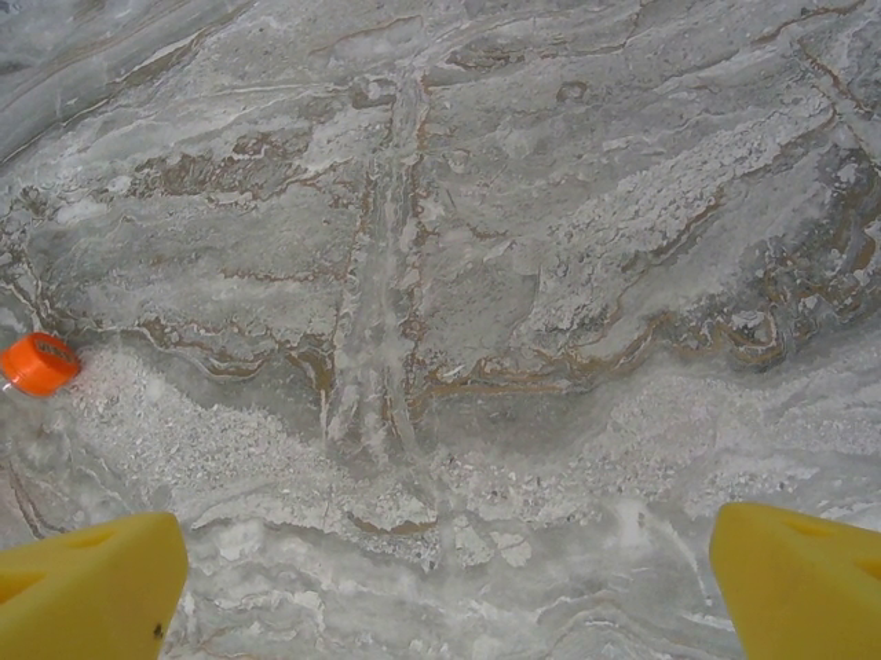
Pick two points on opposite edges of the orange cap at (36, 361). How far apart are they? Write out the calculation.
Physical span ≈ 3.1 cm
Opposite edges: (21, 339), (57, 391)
Span in pixels = √((57 − 21)² + (391 − 339)²) = 63 px
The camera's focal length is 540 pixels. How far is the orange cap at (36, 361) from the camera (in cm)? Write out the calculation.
Depth = focal length × physical span ÷ span in pixels = 540 × 3.1 ÷ 63 = 26.6 cm
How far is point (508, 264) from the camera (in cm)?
24.1
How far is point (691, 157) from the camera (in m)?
0.231
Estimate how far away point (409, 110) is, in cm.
27.8
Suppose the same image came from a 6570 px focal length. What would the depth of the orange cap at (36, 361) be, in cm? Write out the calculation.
Depth = focal length × physical span ÷ span in pixels = 6570 × 3.1 ÷ 63 = 323.3 cm
